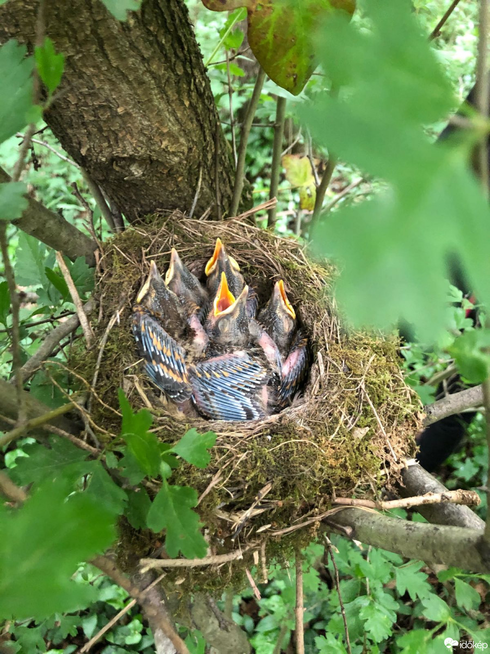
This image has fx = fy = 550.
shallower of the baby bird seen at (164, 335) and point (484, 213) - Point (484, 213).
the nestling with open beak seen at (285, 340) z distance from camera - 33 cm.
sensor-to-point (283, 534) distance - 23 cm.
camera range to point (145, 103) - 23 cm.
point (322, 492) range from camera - 24 cm.
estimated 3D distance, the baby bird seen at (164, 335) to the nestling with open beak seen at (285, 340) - 8 cm.
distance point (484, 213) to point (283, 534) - 17 cm.
